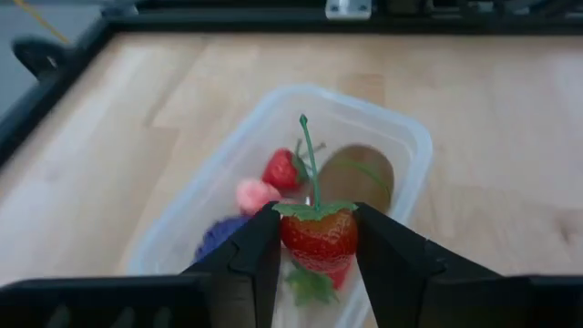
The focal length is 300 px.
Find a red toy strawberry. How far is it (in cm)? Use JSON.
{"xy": [319, 226], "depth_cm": 9.4}
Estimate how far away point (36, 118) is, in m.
0.306
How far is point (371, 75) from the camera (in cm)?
30.1
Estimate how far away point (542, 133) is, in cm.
24.0
